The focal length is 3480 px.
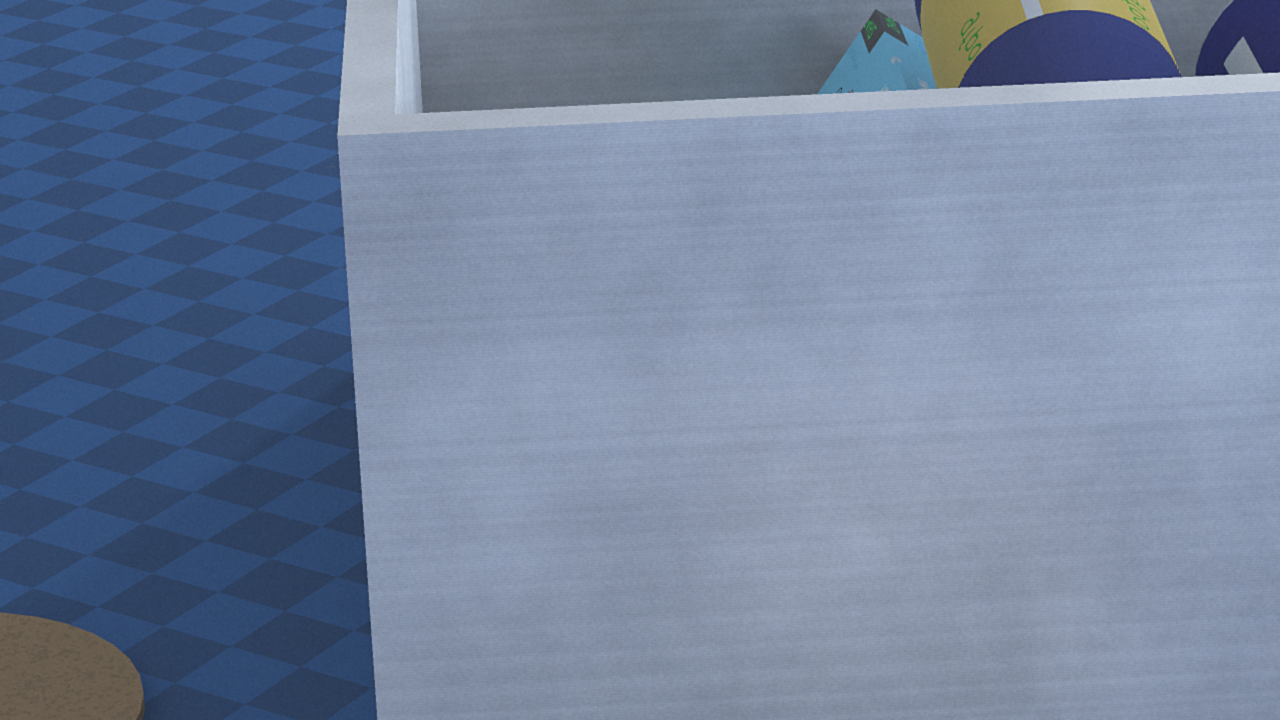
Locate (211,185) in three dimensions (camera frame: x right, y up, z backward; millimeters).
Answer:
(-143, 58, -1161)

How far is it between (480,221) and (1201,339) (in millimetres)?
151

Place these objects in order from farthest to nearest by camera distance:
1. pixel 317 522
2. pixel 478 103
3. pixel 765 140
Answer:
1. pixel 478 103
2. pixel 317 522
3. pixel 765 140

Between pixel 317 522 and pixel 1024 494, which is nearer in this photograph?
pixel 1024 494

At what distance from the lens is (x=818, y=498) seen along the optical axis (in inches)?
28.73

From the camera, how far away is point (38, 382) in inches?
39.88

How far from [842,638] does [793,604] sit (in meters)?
0.014

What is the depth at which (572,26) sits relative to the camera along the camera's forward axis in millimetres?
988

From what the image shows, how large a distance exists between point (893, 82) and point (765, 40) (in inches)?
3.17

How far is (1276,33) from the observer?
2.952ft

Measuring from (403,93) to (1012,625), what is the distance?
0.181m

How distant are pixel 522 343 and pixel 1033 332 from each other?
10.5 cm

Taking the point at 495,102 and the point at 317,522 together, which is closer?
the point at 317,522

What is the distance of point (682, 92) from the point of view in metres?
0.997

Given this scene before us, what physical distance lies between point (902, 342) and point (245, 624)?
22.6cm

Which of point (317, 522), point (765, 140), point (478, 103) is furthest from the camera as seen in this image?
point (478, 103)

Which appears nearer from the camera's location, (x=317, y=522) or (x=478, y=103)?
(x=317, y=522)

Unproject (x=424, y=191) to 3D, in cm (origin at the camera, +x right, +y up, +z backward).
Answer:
(-4.3, 3.4, -69.8)

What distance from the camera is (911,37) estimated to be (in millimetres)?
966

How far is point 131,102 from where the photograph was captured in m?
1.243

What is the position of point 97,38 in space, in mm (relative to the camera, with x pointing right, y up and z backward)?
(-205, 121, -1313)

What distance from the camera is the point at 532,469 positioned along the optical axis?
0.723 meters

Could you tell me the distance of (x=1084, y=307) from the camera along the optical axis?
2.349 feet
